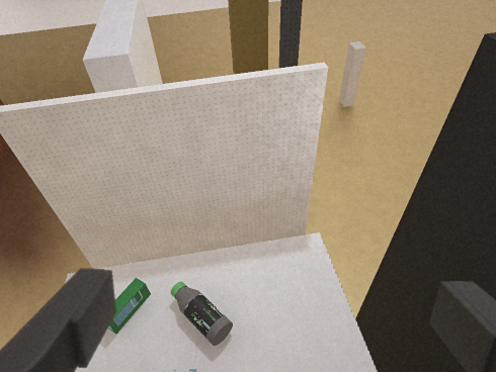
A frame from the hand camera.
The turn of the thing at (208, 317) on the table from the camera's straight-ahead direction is 45 degrees.
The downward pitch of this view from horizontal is 45 degrees.
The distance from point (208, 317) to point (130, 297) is 6 inches.
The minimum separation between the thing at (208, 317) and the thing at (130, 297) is 2 inches.
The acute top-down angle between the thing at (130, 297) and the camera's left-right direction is 59 degrees.
